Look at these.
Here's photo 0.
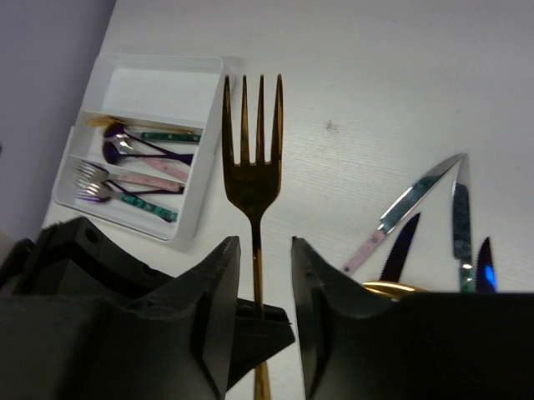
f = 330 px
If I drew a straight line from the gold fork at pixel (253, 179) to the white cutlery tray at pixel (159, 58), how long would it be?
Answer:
about 46.9 cm
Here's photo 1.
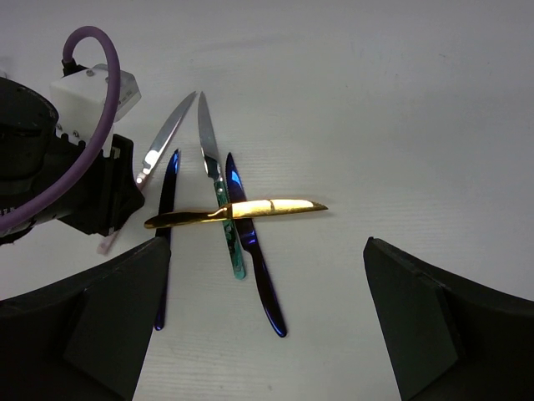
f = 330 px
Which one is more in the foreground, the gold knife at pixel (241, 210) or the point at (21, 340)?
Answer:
the point at (21, 340)
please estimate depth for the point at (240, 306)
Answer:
about 36.2 cm
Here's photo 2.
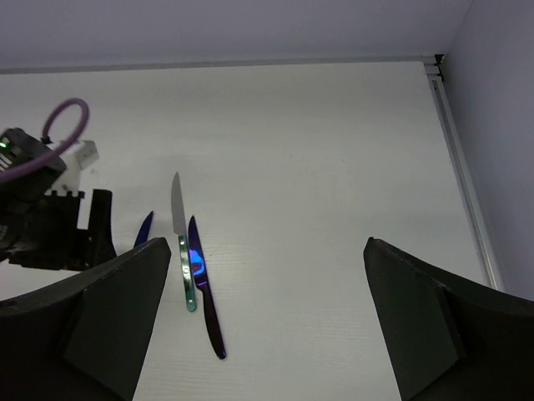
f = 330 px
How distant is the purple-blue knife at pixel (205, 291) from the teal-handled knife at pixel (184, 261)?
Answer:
about 5.7 cm
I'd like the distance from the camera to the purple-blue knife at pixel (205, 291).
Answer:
about 46.1 cm
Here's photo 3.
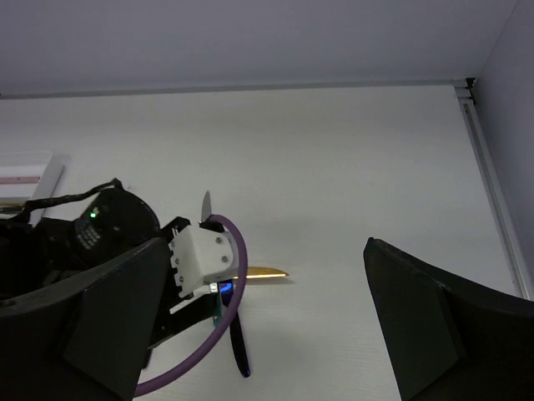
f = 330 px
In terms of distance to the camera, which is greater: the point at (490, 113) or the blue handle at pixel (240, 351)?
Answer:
the point at (490, 113)
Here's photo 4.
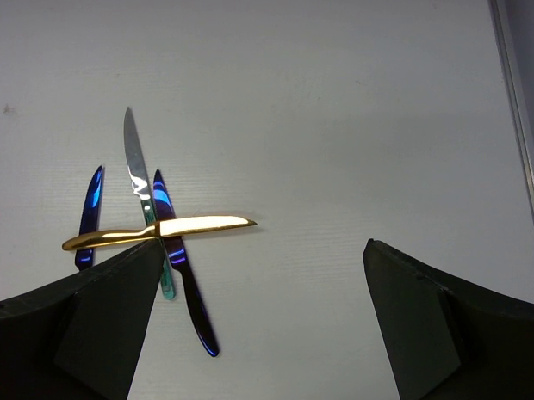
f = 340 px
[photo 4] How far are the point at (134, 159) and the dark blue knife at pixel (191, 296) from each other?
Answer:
about 17.1 cm
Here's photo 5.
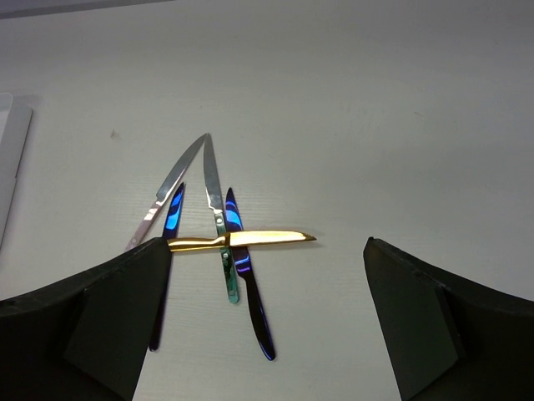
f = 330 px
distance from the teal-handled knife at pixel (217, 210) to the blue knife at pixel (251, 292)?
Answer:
about 11.3 cm
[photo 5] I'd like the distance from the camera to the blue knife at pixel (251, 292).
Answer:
about 39.0 cm
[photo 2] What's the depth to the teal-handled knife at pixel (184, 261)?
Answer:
about 48.4 cm
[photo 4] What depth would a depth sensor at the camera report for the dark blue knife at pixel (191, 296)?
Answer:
about 36.0 cm
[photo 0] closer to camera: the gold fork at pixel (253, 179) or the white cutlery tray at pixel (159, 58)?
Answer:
the gold fork
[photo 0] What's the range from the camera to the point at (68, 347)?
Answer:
about 3.1 cm
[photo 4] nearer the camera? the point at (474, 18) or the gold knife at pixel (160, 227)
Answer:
the gold knife at pixel (160, 227)
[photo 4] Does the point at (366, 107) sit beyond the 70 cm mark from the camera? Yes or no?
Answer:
no
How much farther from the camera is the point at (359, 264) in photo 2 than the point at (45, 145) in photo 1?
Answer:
26.0 cm
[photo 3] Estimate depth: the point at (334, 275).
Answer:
about 48.0 cm
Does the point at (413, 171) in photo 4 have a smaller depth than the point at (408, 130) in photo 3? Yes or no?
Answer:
yes
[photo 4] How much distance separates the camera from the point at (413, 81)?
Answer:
about 41.3 cm
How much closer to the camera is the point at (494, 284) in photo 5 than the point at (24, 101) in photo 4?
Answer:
5.9 cm
